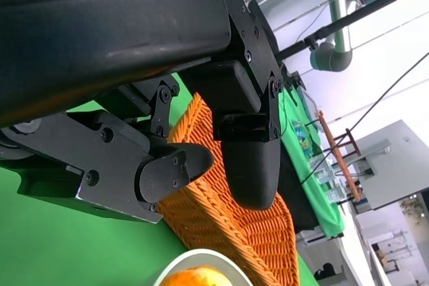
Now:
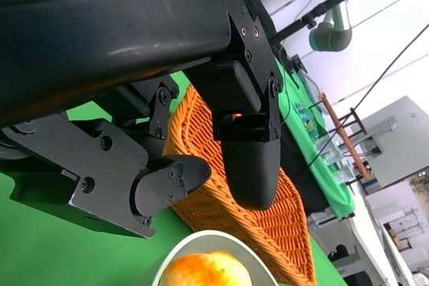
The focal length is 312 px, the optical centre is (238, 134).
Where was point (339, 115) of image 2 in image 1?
[334, 134]
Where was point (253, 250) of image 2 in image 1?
[242, 269]
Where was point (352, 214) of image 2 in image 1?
[341, 234]
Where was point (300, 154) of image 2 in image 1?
[294, 172]
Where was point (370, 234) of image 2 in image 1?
[358, 255]
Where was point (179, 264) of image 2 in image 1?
[173, 281]
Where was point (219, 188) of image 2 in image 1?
[213, 205]
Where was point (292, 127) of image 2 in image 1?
[288, 145]
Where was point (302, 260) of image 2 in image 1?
[289, 279]
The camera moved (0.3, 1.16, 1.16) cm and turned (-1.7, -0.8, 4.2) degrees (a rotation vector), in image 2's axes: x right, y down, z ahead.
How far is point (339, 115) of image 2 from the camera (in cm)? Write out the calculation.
Match in image 1: (334, 134)
Lens distortion: small
Without the rotation = (334, 134) rotated by (1.7, 0.8, -4.2) degrees = (338, 117)
Parallax in y = 117 - 115 = 2 px, too small to triangulate
Estimated depth ≈ 209.4 cm
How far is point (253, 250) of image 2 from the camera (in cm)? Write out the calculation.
Match in image 1: (242, 269)
Lens distortion: small
Without the rotation = (242, 269) rotated by (1.7, 0.8, -4.2) degrees = (256, 257)
Parallax in y = 257 - 250 = 7 px, too small to triangulate
Estimated depth ≈ 36.5 cm
